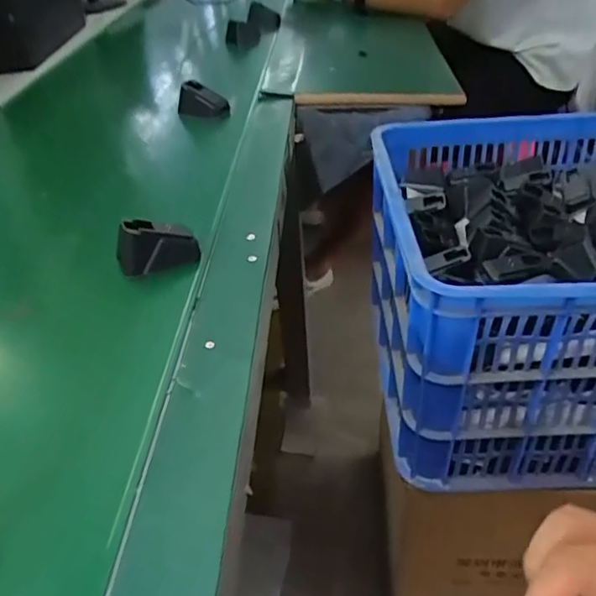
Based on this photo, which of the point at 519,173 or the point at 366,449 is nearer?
the point at 519,173

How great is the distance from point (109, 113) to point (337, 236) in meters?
0.738

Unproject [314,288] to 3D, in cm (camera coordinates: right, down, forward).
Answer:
(4.7, -2.7, 160.0)

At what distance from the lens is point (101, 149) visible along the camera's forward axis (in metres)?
1.619

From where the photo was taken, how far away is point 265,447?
1.152 metres

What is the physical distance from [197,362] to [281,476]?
30.80 inches

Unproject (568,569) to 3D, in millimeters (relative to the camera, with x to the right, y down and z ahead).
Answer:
(115, 116, 240)

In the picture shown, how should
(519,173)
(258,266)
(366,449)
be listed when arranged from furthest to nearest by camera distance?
(366,449) → (519,173) → (258,266)

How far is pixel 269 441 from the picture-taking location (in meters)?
1.159

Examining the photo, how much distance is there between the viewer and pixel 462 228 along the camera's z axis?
697mm

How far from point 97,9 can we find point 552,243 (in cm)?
136.1

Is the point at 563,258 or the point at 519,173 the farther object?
the point at 519,173

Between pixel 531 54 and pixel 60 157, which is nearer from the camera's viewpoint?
pixel 531 54

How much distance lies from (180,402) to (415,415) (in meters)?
0.333

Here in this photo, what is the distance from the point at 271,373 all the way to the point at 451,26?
976mm

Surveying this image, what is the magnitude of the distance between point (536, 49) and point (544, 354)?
103.6 centimetres

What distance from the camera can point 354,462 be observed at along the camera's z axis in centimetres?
115.0

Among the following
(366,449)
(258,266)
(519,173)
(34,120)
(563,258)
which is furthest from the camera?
(34,120)

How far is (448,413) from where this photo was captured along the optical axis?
0.608 meters

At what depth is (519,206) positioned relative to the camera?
675 mm

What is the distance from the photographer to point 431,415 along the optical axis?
612 mm

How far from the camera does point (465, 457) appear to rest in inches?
25.40

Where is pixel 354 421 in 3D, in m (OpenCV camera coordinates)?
(0.122, 0.267, 1.210)
